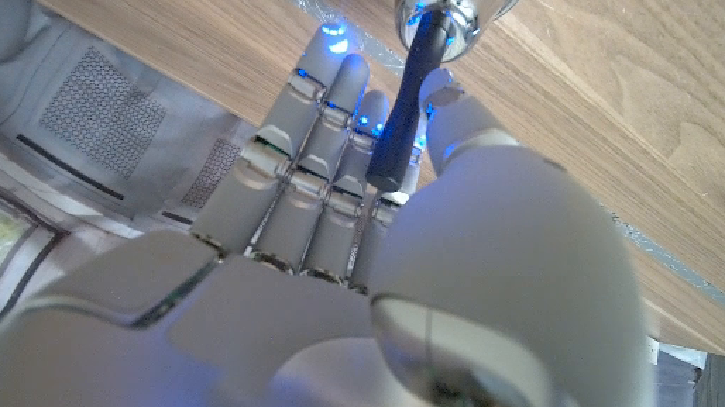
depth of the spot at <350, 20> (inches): 8.8
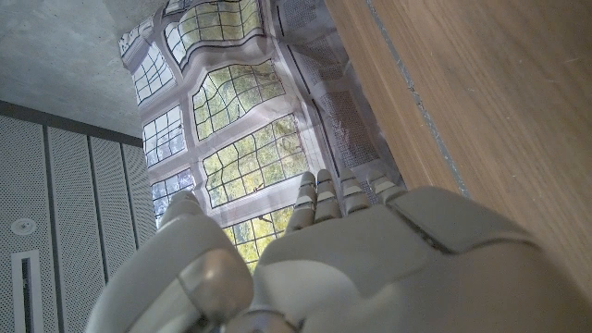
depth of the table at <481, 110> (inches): 7.8
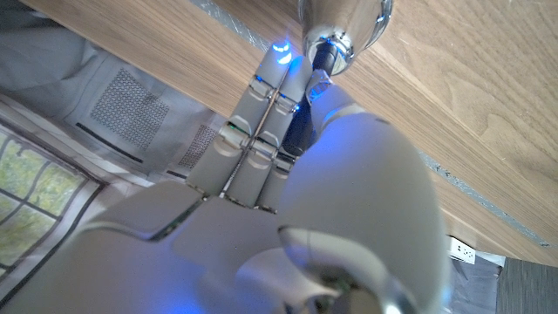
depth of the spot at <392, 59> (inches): 7.2
